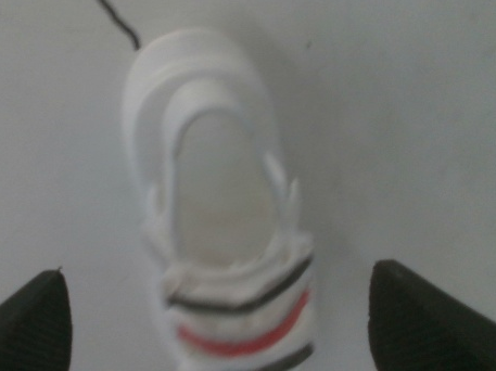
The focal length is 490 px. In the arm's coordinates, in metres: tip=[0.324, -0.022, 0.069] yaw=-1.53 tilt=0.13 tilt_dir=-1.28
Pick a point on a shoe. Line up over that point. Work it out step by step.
Shoe: at (220, 197)
Going straight down, the gripper lands at: (205, 232)
Error right in the image ≈ 0.005 m
Error up in the image ≈ 0.011 m
Image right, in the arm's axes = (cos(yaw), sin(yaw)) = (cos(-1.53), sin(-1.53)) = (0.041, -0.999)
Image up, in the arm's axes = (-sin(yaw), cos(yaw)) = (0.999, 0.041)
Move = error right × image right + error up × image up = 0.005 × (0.041, -0.999) + 0.011 × (0.999, 0.041) = (0.011, -0.005) m
Goal = tip + move = (0.324, -0.022) + (0.011, -0.005) = (0.335, -0.027) m
Length of the move = √(0.011² + (-0.005)²) = 0.012 m
Lined up before moving (within 0.02 m)? 0.012 < 0.02, so yes
